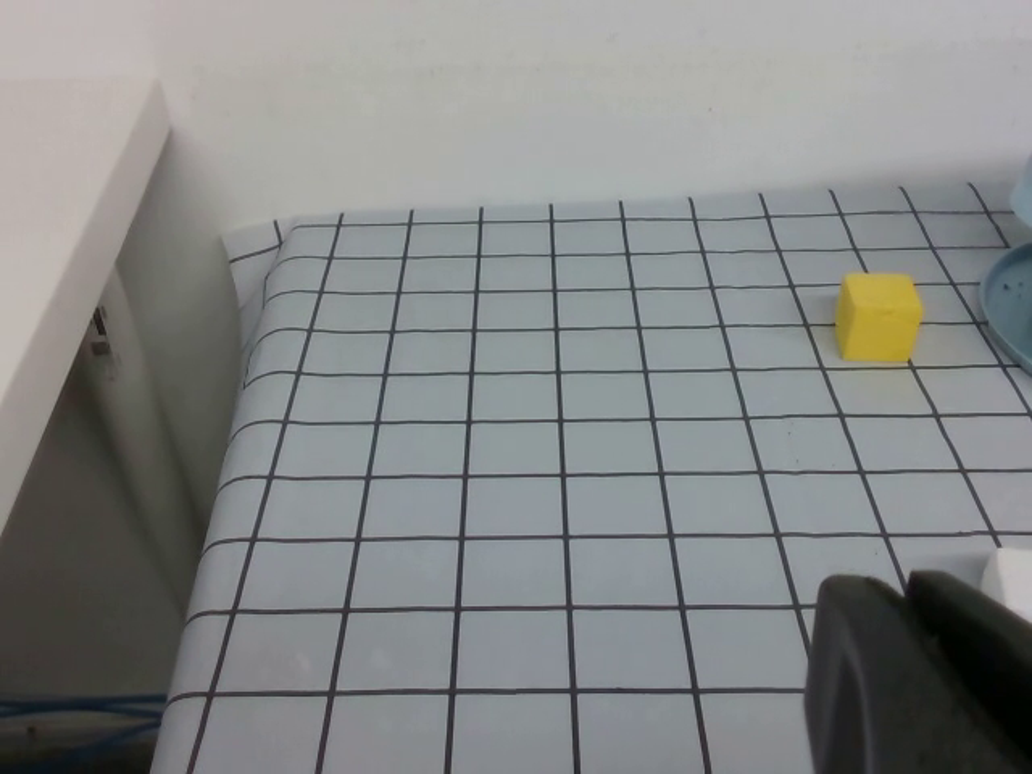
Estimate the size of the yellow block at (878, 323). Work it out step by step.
Real size ≈ 5.2 cm
Endpoints: (878, 274), (878, 360)
Size in the image = 360 − 274 = 86 px
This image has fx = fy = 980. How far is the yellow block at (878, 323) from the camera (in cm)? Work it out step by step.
Depth = focal length × real size / size in the image = 980 × 5.2 / 86 = 59.3 cm
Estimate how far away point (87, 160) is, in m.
0.601
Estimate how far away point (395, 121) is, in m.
0.719
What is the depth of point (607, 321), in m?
0.642
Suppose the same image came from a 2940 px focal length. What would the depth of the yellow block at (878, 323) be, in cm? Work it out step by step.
Depth = focal length × real size / size in the image = 2940 × 5.2 / 86 = 177.8 cm
